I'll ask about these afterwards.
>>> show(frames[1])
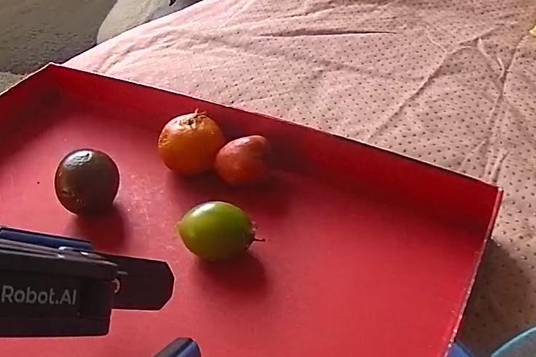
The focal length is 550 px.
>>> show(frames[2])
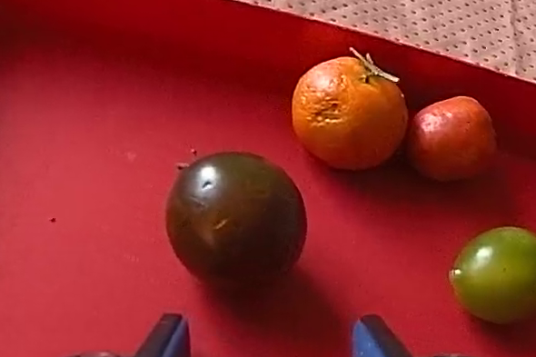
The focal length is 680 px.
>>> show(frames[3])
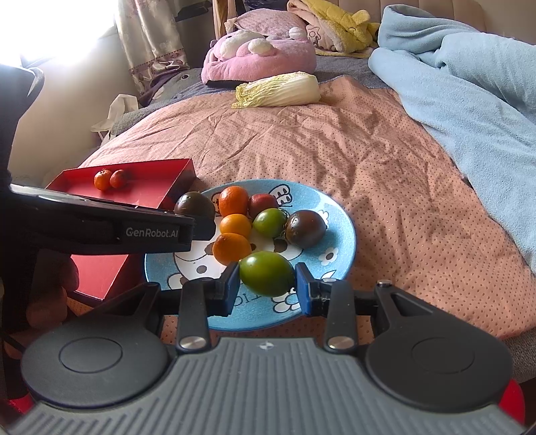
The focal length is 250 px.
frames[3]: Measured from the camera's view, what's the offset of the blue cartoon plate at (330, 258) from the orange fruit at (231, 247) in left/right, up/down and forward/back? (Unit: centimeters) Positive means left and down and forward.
[-9.0, 1.1, -0.3]
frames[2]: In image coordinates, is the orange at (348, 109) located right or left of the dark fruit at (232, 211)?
right
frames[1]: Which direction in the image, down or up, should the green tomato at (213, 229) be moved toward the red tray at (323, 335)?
down
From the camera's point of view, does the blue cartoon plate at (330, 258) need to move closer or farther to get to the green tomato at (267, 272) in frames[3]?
closer
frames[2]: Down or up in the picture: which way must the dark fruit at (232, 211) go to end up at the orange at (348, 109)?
up
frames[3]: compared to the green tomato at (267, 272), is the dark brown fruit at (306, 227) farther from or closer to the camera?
farther
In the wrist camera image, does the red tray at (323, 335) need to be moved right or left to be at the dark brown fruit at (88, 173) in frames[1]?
left
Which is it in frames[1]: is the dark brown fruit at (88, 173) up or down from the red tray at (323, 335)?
up
